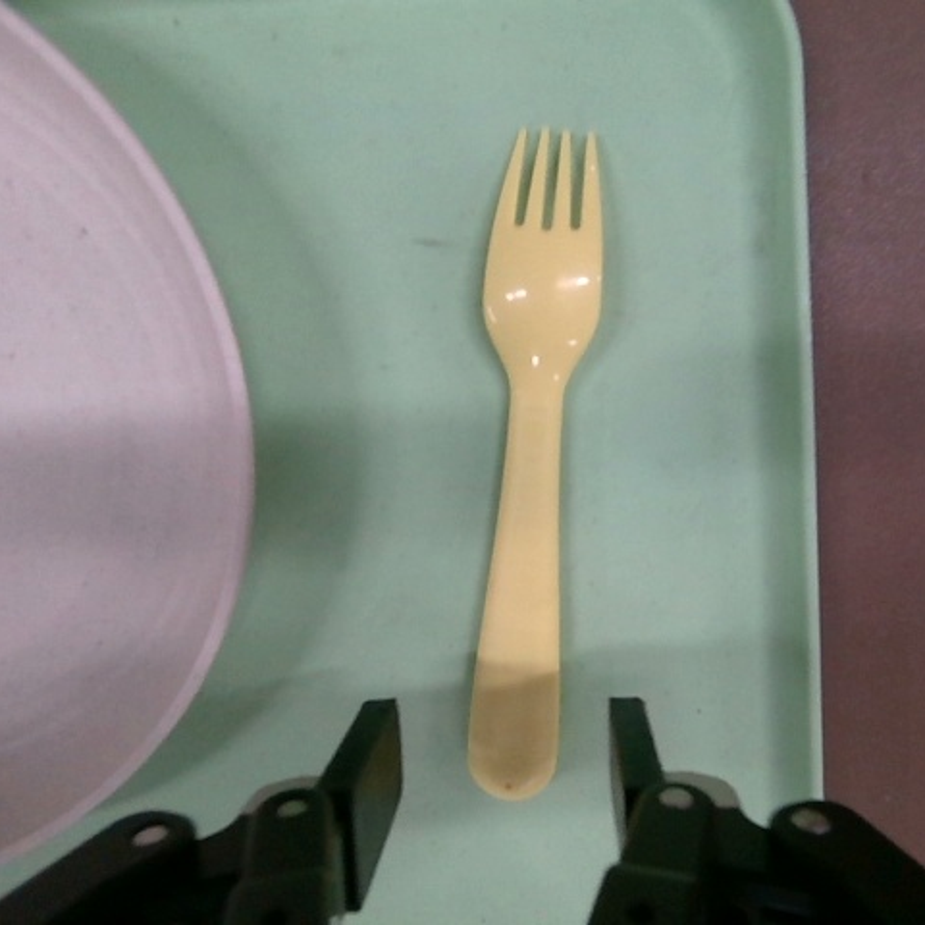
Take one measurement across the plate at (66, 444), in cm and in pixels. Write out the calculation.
Real size ≈ 14.5 cm
Opposite edges: (92, 87), (92, 806)
Size in the image = 806 - 87 = 719 px
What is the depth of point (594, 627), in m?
0.181
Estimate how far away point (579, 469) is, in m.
0.175
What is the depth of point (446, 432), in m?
0.172
